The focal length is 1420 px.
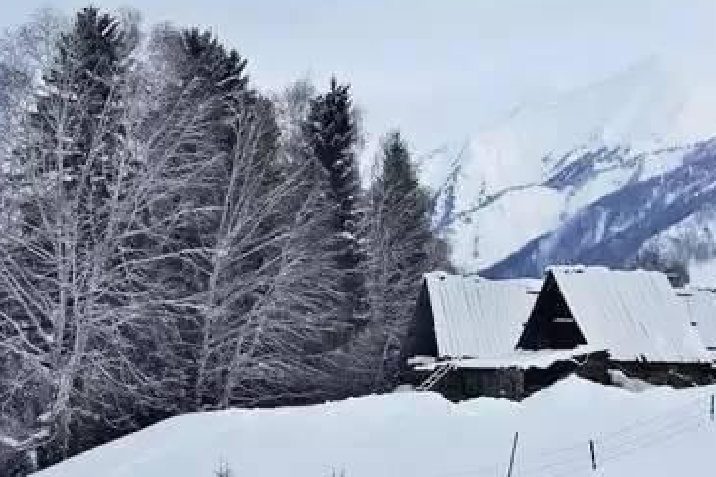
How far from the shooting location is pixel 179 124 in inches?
1510

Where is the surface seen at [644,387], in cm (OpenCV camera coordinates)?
(885, 461, 4413)

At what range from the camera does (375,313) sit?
177 ft

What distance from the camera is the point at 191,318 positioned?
40.3 m

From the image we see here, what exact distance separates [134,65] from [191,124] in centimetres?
487

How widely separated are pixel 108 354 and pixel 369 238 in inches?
766

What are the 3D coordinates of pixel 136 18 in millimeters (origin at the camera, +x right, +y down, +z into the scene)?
(-7183, -7121, 45761)

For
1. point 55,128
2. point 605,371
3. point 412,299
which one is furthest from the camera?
point 412,299

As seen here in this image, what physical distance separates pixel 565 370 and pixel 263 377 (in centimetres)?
1014

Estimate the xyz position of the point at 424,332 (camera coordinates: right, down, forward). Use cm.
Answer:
(241, 340, 5128)

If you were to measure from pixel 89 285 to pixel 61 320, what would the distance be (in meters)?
1.16

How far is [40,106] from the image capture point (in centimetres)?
3789

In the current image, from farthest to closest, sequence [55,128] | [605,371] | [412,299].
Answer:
[412,299]
[605,371]
[55,128]

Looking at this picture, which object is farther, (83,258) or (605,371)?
(605,371)

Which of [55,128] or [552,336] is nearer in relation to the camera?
[55,128]

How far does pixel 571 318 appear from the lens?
47.1 m

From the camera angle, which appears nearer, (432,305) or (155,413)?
(155,413)

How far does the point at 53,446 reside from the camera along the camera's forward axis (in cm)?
3685

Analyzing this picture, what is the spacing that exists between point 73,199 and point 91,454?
698 centimetres

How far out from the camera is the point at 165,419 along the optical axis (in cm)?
3937

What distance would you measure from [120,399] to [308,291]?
7394 millimetres

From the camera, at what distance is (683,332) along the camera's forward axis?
156 feet

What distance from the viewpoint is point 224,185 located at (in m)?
43.1
